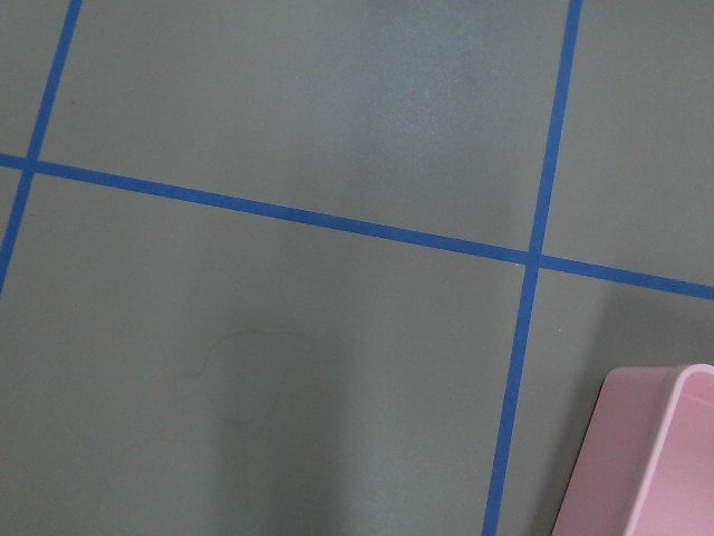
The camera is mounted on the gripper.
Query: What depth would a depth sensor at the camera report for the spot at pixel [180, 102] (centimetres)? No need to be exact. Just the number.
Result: 41
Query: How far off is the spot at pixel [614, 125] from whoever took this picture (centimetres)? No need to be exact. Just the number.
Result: 40
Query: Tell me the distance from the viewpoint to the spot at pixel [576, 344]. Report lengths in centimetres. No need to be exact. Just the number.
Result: 39
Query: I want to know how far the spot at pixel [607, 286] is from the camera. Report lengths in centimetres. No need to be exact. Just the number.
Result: 39
